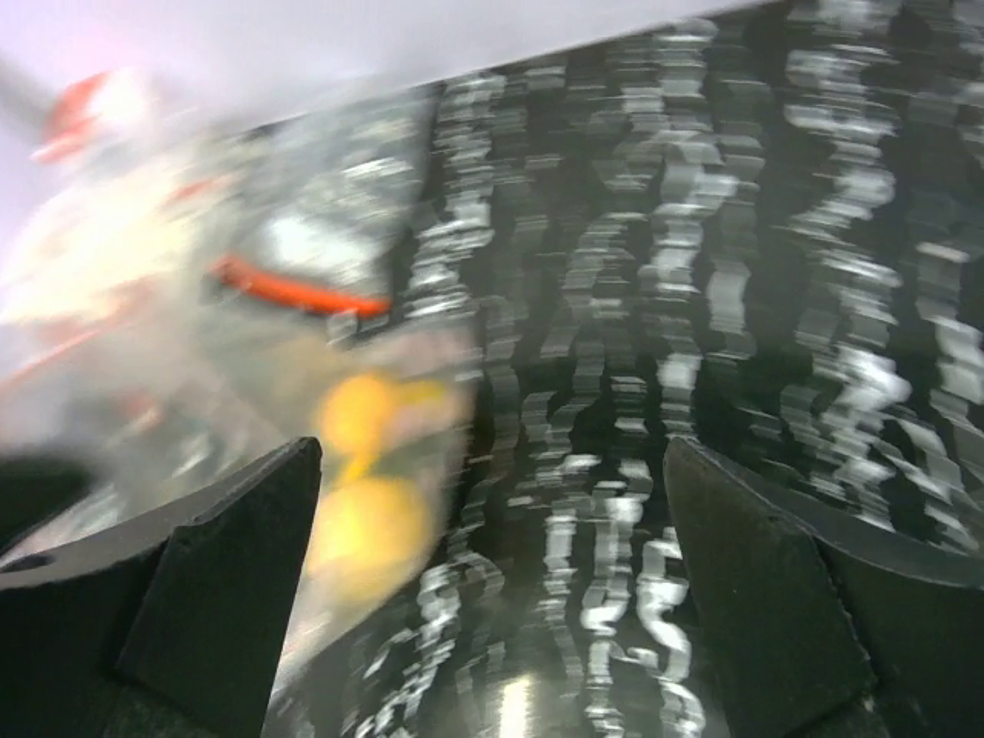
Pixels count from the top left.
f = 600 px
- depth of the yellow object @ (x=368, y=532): 0.36 meters
